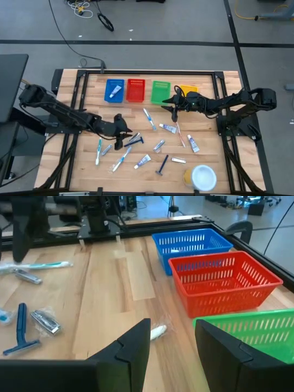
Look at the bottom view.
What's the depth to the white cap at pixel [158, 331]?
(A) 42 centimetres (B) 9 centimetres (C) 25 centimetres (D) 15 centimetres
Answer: C
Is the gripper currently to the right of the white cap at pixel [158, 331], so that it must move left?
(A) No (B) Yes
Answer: B
